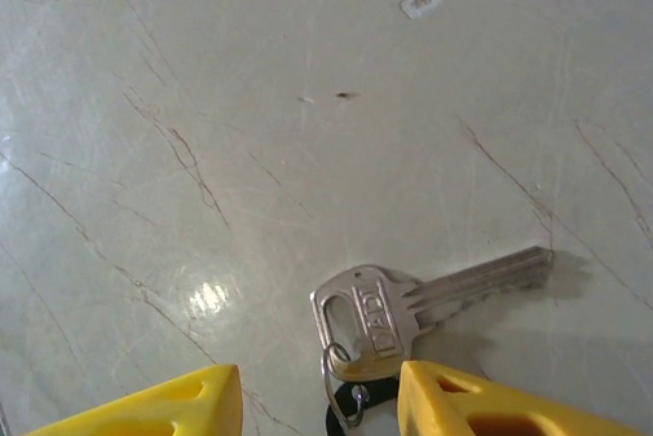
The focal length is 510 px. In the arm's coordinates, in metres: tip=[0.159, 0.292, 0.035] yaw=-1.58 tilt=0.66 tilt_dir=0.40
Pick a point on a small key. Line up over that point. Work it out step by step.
Small key: at (396, 308)
Going straight down, the gripper lands at: (348, 369)
Error right in the image ≈ 0.011 m
Error up in the image ≈ 0.014 m
Image right, in the arm's axes = (cos(yaw), sin(yaw)) = (cos(-1.58), sin(-1.58)) = (-0.009, -1.000)
Image up, in the arm's axes = (-sin(yaw), cos(yaw)) = (1.000, -0.009)
Move = error right × image right + error up × image up = 0.011 × (-0.009, -1.000) + 0.014 × (1.000, -0.009) = (0.014, -0.011) m
New position = tip + move = (0.159, 0.292) + (0.014, -0.011) = (0.173, 0.281) m
Length of the move = √(0.014² + (-0.011)²) = 0.018 m
Lined up already (within 0.02 m)? 0.018 < 0.02, so yes
